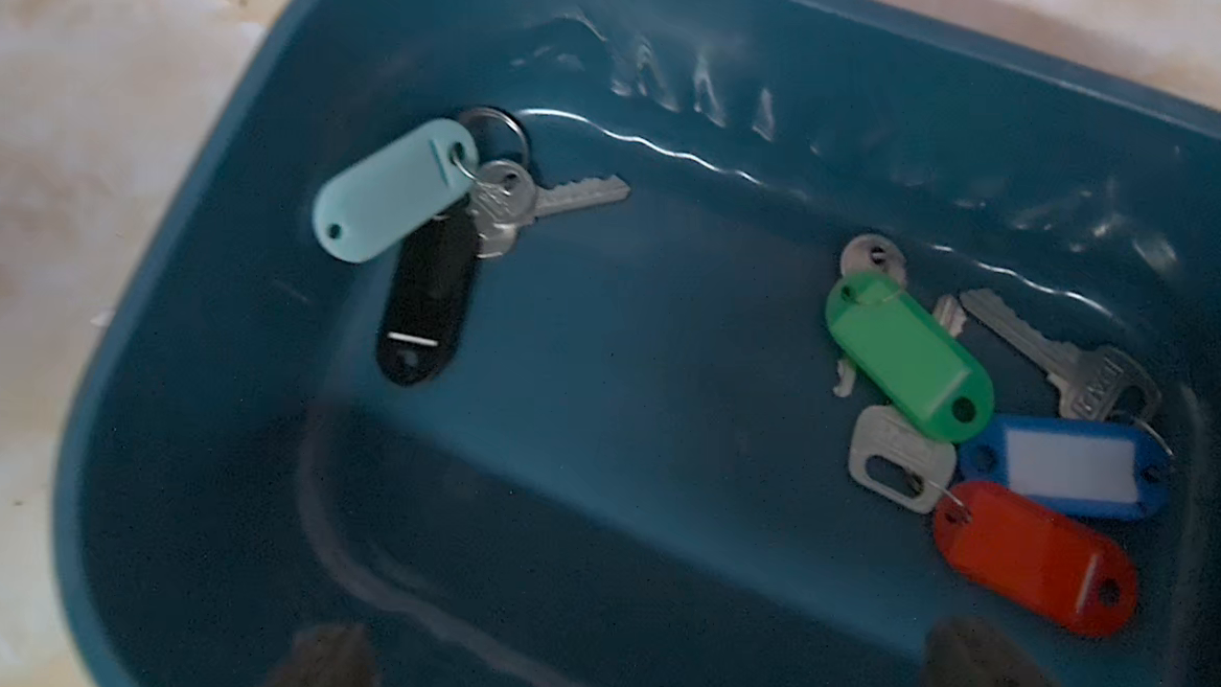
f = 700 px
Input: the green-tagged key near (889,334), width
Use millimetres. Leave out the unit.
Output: 22
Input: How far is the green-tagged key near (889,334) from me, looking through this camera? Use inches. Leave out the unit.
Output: 7.2
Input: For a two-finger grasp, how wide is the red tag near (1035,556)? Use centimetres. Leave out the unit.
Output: 2.2
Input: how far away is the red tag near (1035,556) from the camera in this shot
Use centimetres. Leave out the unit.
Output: 16.8
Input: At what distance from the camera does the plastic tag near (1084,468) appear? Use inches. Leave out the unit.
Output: 6.8
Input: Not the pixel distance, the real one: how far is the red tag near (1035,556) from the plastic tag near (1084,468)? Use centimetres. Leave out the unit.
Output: 2.4
